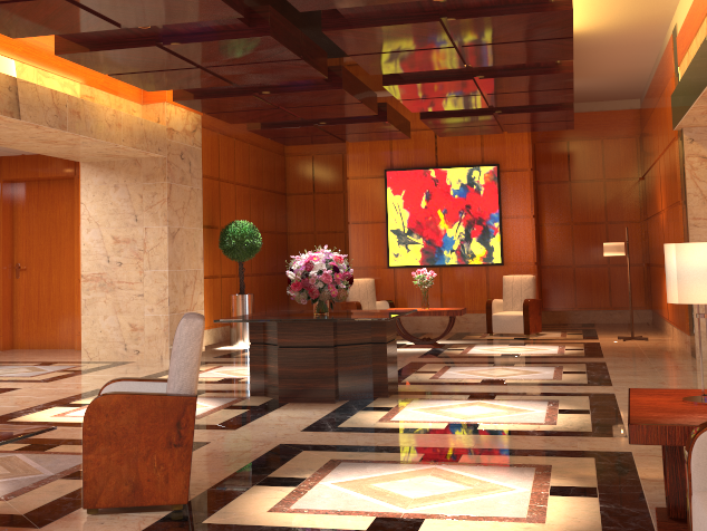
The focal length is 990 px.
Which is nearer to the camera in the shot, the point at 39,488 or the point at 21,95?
the point at 39,488

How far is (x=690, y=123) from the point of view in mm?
11498

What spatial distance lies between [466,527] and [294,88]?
25.8 feet

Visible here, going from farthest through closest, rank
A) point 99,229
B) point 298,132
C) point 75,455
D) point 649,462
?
point 298,132
point 99,229
point 75,455
point 649,462

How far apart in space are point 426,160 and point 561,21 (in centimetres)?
872

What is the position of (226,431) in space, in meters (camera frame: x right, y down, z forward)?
(-0.94, 1.23, 7.45)

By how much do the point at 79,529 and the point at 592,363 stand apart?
26.6ft

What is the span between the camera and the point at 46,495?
5.43 metres

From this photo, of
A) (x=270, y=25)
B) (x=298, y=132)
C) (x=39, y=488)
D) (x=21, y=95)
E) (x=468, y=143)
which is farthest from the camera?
(x=468, y=143)

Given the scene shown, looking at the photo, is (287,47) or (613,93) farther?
(613,93)

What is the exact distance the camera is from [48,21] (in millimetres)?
7954

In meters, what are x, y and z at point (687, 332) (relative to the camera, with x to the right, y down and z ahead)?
(4.10, 0.81, 12.47)

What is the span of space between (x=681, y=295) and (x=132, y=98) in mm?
9801

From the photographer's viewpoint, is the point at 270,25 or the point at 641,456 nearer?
the point at 641,456

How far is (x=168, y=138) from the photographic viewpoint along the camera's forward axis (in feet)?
43.9

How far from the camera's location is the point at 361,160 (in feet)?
57.5

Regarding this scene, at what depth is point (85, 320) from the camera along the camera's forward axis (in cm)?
1358

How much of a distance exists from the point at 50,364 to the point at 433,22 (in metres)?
7.39

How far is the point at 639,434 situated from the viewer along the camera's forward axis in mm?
4151

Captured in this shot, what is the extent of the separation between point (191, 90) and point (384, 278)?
21.5ft

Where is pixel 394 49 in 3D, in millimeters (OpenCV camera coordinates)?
(397, -2095, 9490)

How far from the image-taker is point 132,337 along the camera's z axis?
1343 centimetres

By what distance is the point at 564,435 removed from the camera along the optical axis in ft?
23.0
